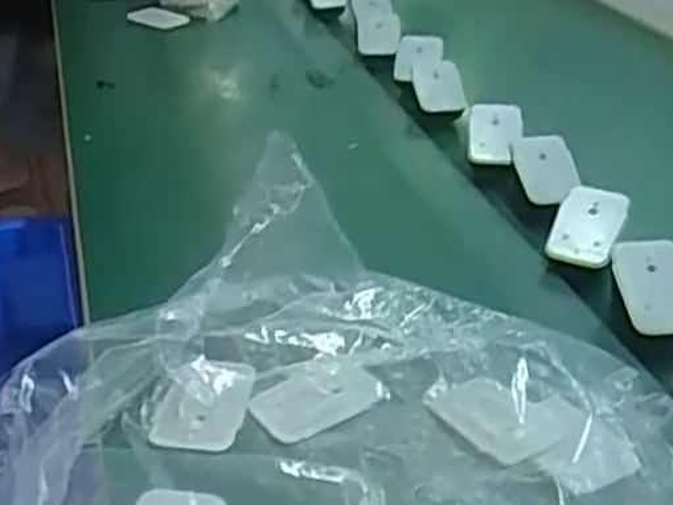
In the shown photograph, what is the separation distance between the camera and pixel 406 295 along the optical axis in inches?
20.69

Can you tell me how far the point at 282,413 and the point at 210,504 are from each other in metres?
0.073

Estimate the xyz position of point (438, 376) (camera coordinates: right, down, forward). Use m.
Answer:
(0.055, 0.067, 0.490)

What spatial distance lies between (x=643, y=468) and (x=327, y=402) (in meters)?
0.159

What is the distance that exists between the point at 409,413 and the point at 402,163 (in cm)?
37.4

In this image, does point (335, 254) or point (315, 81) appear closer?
point (335, 254)

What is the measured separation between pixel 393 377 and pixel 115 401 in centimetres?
14.2

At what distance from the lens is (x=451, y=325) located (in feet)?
1.658

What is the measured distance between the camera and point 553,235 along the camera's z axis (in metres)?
0.574

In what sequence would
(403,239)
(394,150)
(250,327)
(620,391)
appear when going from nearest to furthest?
(620,391) < (250,327) < (394,150) < (403,239)

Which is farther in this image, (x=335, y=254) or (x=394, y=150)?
(x=394, y=150)

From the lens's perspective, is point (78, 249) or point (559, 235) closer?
point (559, 235)

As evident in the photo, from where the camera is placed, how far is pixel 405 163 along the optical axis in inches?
31.49

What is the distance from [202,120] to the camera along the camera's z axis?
2.759 feet

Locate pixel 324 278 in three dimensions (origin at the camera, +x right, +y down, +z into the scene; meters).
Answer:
(-0.007, 0.016, 0.555)

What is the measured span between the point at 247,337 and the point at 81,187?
1.448 feet

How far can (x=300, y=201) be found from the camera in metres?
0.514

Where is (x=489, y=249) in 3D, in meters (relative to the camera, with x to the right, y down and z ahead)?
(0.115, -0.002, 0.679)

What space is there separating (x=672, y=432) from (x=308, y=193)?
230 millimetres

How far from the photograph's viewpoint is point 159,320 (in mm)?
465

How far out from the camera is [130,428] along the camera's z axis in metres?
0.468

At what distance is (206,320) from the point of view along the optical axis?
48.4 cm

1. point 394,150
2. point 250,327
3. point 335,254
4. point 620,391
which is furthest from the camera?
point 394,150
